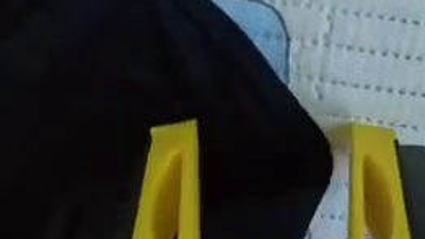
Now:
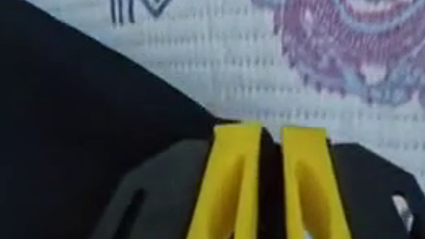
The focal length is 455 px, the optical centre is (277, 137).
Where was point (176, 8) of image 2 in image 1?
out of view
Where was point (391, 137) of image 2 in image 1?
out of view
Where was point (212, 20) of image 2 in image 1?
out of view
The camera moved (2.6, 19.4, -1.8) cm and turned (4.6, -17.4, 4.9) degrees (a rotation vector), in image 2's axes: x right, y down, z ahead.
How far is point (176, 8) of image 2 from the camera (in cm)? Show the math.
In image 1: out of view, so can't triangulate
Depth by eye ≈ 21.6 cm
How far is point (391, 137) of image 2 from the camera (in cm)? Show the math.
In image 1: out of view, so can't triangulate
Depth by eye ≈ 19.1 cm
